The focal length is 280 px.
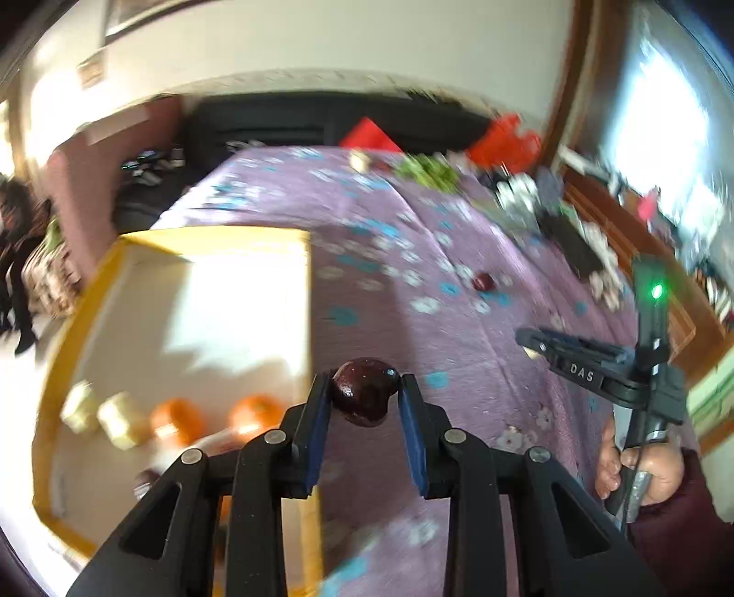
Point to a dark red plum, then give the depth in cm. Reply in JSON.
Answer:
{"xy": [364, 397], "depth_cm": 10.5}

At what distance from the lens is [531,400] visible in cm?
22.0

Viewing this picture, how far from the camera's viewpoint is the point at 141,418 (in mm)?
140

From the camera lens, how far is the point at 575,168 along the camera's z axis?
0.977 meters

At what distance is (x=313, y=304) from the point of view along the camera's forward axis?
26.6 centimetres

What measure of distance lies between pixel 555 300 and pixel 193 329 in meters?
0.417

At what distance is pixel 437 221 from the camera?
41.4 cm

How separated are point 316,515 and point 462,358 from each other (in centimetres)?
18.2

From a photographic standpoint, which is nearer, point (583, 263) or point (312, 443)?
point (312, 443)

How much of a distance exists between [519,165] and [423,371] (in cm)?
122.8

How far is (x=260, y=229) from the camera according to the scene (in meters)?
0.270

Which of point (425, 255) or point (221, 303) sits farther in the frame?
point (425, 255)

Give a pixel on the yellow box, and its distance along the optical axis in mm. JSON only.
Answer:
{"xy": [303, 294], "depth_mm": 221}

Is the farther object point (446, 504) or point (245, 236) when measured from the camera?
point (245, 236)

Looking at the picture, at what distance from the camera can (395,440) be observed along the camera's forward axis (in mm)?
188

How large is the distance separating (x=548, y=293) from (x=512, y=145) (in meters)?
1.000

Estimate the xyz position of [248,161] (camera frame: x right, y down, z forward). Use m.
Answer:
(-0.247, -0.312, 0.505)

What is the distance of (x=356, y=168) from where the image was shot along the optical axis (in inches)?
20.57

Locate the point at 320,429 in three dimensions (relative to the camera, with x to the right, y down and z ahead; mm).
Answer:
(-14, 39, 84)
